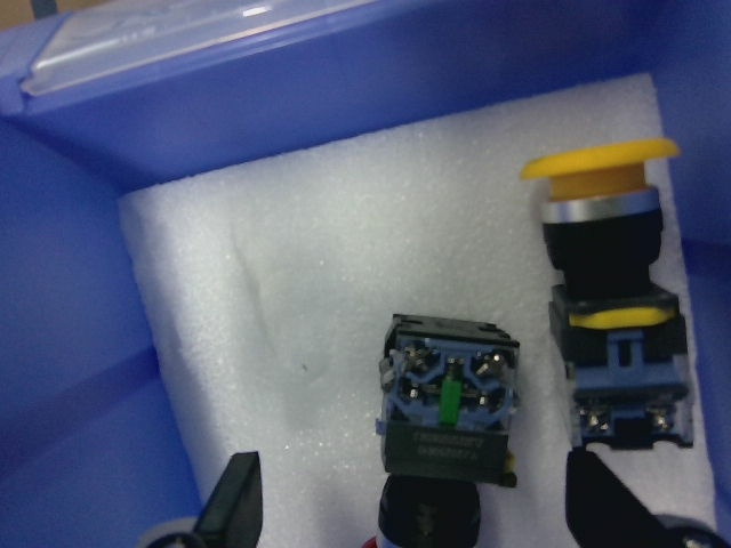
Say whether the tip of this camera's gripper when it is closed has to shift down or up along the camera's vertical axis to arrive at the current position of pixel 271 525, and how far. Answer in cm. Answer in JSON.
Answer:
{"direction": "down", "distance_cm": 2.8}

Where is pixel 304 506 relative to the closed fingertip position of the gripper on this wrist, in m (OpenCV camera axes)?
(-0.034, 0.021, 0.020)

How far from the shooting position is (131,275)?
0.579ft

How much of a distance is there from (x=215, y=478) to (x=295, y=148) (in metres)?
0.115

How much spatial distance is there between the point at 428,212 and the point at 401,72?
43 mm

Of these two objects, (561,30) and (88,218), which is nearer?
(561,30)

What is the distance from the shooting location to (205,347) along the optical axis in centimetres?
17.7

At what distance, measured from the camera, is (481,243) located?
0.543 feet

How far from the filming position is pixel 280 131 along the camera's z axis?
0.520 feet

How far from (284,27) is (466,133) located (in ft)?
0.209

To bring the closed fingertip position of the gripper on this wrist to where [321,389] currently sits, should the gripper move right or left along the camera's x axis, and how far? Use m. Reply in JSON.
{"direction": "left", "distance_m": 0.028}

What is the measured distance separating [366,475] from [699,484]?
10.7 cm

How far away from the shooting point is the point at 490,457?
14.3 centimetres

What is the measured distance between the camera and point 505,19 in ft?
0.428

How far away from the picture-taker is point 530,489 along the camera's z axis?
173 mm

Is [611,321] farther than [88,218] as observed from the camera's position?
No

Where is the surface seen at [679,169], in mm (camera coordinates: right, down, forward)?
(90, -31, 153)

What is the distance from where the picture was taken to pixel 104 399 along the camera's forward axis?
15.2 centimetres

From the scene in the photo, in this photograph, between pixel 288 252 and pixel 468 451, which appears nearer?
pixel 468 451

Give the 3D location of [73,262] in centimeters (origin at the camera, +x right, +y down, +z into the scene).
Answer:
(-8.4, -0.4, 15.0)

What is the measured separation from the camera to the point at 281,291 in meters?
0.173

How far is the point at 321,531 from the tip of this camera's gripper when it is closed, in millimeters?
46

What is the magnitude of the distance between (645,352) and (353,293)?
85 millimetres

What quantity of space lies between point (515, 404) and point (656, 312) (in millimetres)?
43

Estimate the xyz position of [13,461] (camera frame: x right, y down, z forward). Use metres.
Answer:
(-0.079, 0.042, 0.118)
